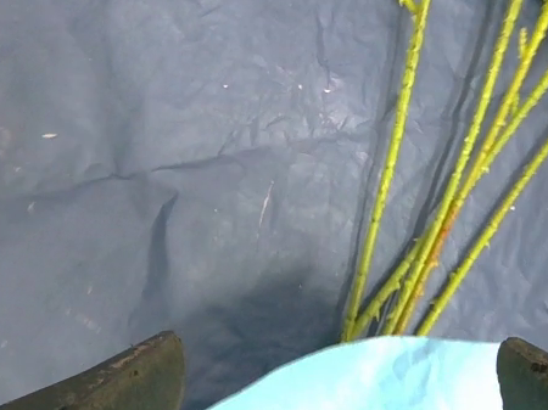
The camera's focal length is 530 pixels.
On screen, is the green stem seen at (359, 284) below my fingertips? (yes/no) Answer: No.
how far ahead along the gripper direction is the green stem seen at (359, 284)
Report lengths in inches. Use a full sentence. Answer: Along where the gripper points, the separation between its tips and the green stem seen at (359, 284) is 3.3in.
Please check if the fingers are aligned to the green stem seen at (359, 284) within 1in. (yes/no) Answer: no
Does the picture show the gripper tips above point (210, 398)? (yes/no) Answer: Yes.
